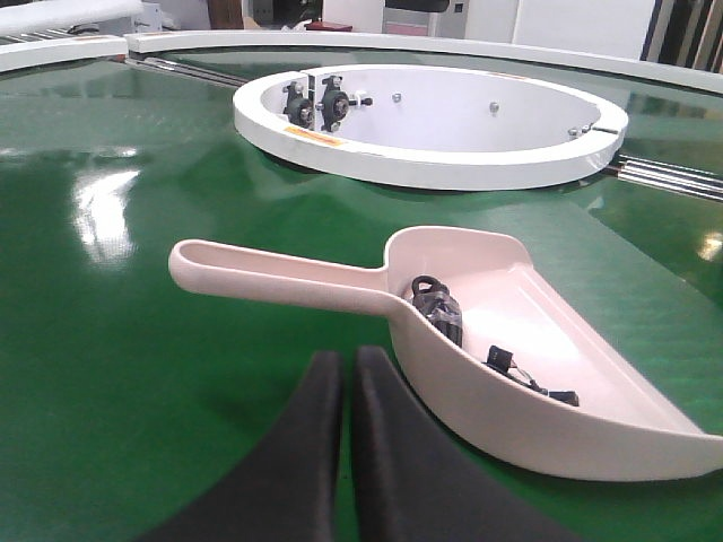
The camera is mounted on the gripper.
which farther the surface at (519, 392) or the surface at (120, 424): the surface at (120, 424)
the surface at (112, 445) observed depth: 28.7 centimeters
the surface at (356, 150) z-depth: 62.7 centimeters
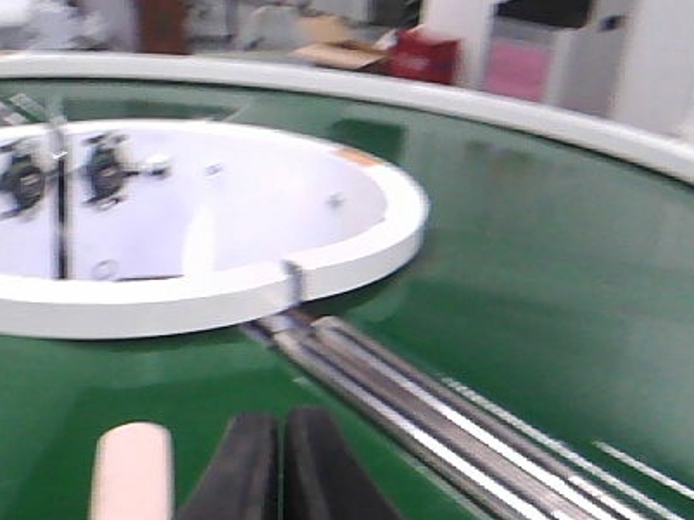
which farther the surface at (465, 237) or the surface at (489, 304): the surface at (465, 237)
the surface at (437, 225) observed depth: 103.0 centimeters
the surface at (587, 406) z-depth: 66.8 centimeters
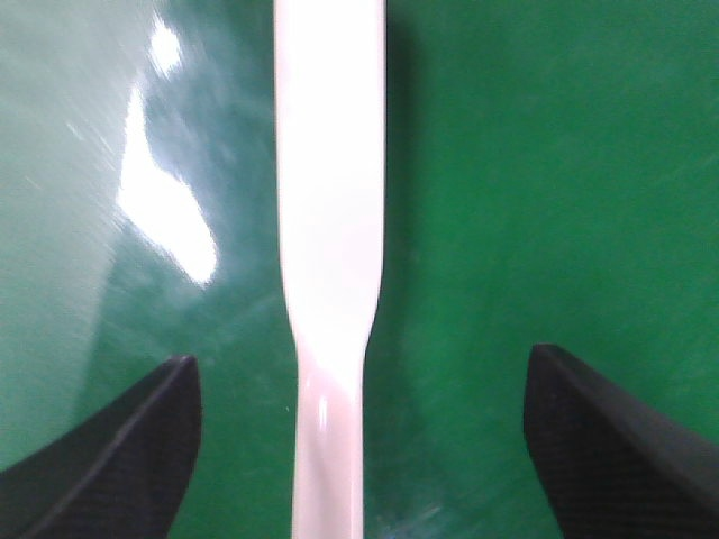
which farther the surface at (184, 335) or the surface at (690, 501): the surface at (184, 335)
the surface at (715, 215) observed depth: 26.6 centimeters
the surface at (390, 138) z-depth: 26.2 centimeters
